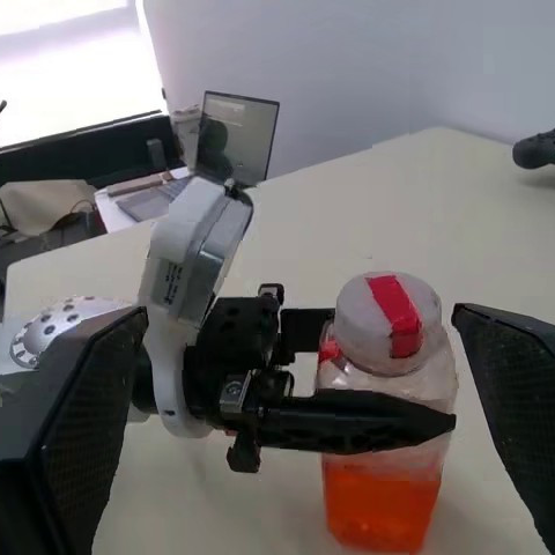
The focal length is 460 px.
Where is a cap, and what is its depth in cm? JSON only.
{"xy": [389, 311], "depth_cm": 15.8}
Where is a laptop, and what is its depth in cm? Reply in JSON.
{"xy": [236, 124], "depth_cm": 107.2}
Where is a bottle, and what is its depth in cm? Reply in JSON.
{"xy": [385, 341], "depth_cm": 15.3}
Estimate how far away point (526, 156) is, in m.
0.55
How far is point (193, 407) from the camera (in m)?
0.18
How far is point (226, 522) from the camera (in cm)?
27.1
